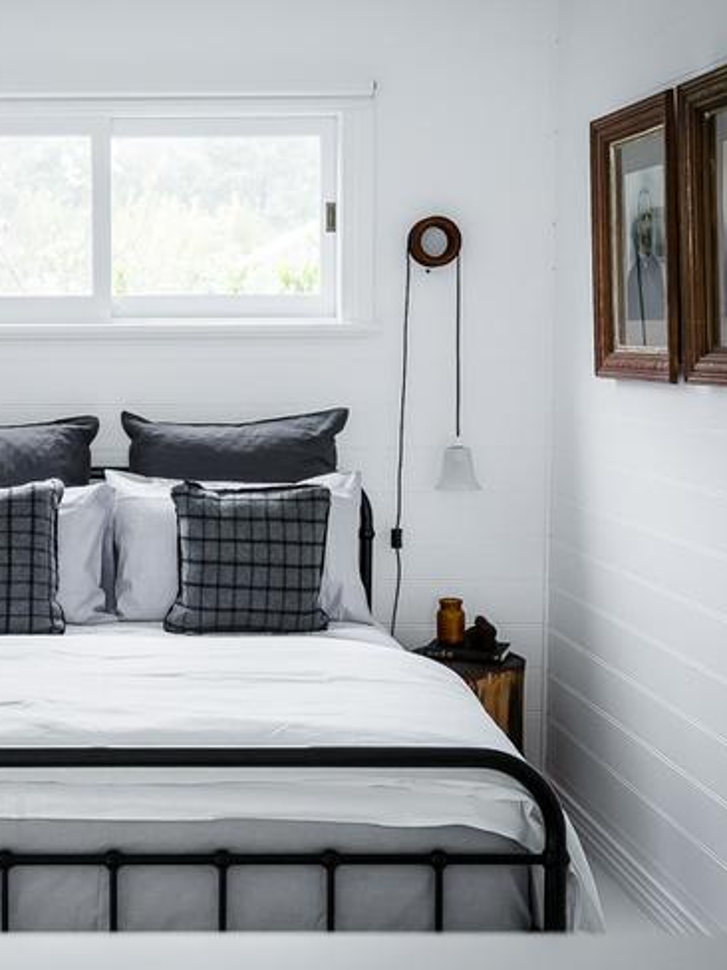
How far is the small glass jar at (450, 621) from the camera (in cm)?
410.9
